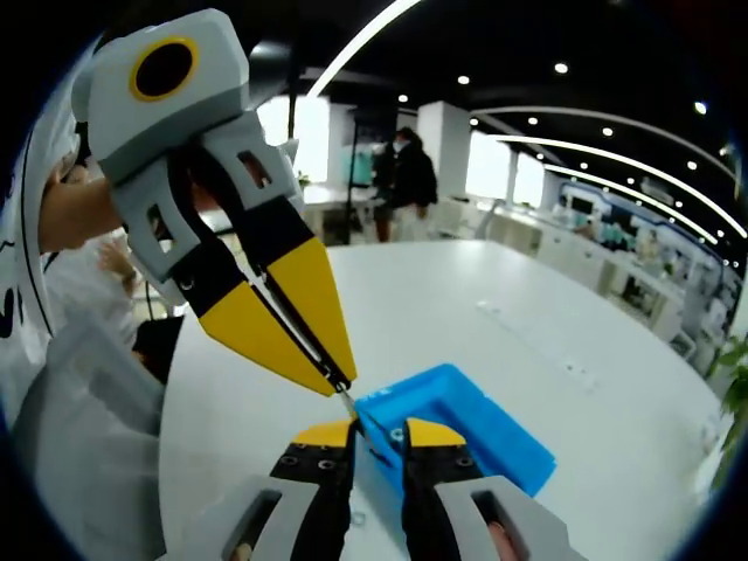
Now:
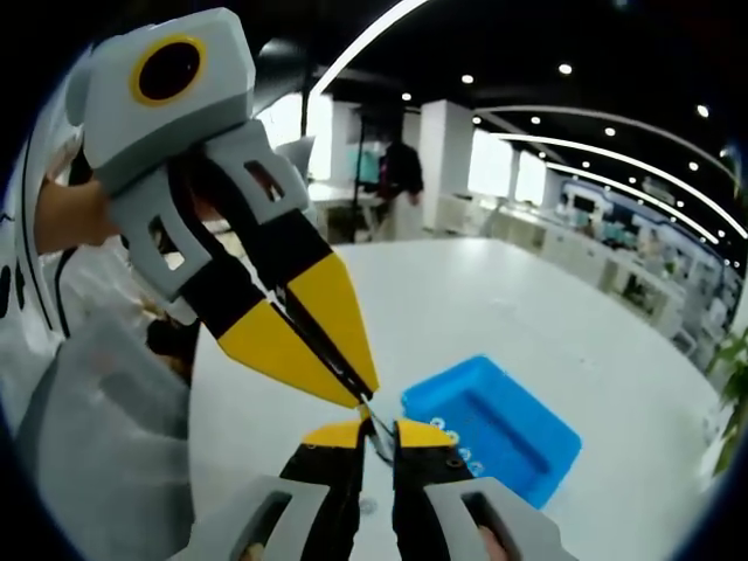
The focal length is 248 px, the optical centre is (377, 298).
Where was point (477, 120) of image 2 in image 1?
[474, 122]
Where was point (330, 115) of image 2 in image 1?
[327, 117]
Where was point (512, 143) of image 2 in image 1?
[510, 144]
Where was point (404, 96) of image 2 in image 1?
[401, 98]
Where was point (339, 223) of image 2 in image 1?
[334, 226]
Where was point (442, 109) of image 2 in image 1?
[439, 111]
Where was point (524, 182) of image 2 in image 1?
[521, 184]
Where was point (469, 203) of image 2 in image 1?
[465, 206]
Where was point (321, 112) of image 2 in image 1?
[319, 114]
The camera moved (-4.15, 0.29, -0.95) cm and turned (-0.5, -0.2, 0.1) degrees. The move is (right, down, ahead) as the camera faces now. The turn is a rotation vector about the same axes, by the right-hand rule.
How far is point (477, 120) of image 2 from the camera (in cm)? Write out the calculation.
In image 1: (474, 122)
Lens distortion: too large to triangulate
Estimated depth: about 335.2 cm
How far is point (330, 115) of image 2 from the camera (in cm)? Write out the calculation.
In image 1: (327, 117)
Lens distortion: too large to triangulate
Estimated depth: about 291.2 cm
